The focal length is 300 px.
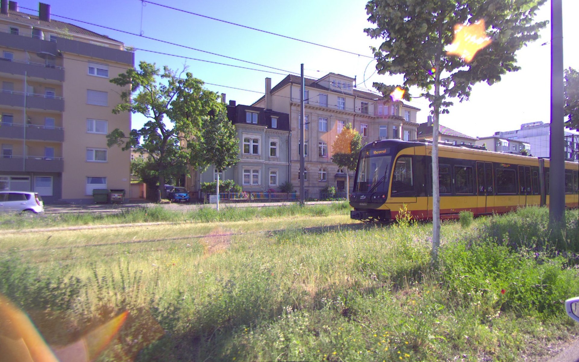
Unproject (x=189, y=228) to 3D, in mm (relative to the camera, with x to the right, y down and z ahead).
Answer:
(-3421, 1450, 9952)

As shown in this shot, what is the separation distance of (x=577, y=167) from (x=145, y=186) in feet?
157

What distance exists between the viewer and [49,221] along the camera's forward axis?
38.0 feet

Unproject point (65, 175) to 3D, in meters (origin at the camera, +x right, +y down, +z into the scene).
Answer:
(-21.64, -0.75, 28.42)

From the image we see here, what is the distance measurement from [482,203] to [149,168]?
28.9 metres

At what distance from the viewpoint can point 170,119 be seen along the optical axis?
29668 millimetres

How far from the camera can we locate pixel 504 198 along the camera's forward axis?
50.4 feet

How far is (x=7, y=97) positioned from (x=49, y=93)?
3.06m

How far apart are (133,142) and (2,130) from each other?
11.3 metres

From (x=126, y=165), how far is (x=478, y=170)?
31148 mm

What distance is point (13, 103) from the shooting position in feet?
86.9

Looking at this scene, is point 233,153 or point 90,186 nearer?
point 233,153

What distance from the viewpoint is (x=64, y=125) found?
2835 cm

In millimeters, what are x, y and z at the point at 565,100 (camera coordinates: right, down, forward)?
(9957, -2882, 10786)

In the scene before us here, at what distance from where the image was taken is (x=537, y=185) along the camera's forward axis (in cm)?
1743

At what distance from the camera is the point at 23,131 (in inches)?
1051

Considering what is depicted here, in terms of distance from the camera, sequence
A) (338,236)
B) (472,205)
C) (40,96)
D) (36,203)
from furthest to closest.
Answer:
(40,96)
(36,203)
(472,205)
(338,236)

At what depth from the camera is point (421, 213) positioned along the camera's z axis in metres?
11.9

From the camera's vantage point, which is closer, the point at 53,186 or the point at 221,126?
the point at 221,126

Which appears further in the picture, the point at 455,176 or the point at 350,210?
the point at 455,176

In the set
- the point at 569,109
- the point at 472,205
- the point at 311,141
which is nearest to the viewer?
the point at 569,109

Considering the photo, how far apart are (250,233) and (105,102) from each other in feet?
94.5

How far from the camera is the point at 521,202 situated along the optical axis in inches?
643
